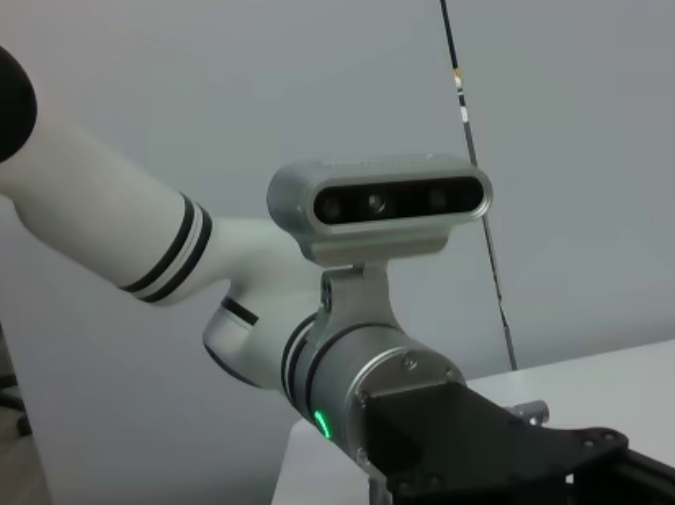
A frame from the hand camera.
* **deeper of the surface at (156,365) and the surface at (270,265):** the surface at (156,365)
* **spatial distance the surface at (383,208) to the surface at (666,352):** 447 mm
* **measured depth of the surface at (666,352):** 784 mm
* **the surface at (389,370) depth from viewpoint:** 430 mm
